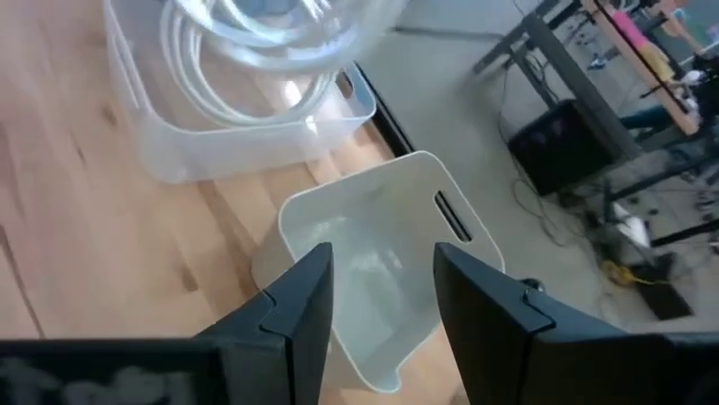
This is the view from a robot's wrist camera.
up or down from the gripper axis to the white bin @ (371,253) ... down
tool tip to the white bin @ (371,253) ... 10in
